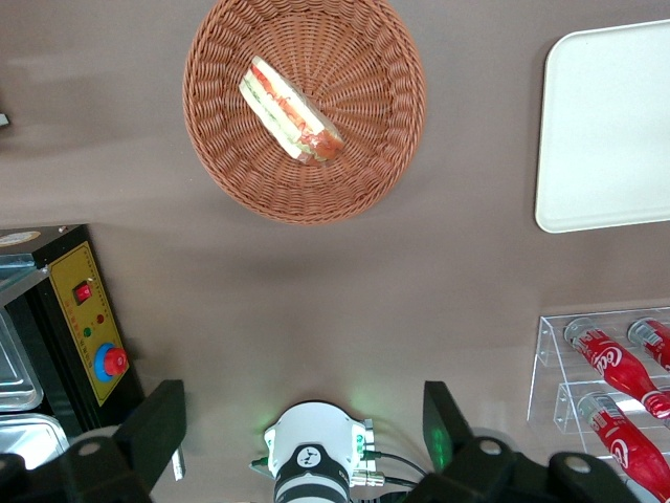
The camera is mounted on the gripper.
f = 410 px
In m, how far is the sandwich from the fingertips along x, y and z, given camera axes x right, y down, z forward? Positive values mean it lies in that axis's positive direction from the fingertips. (-0.041, -0.214, 0.284)
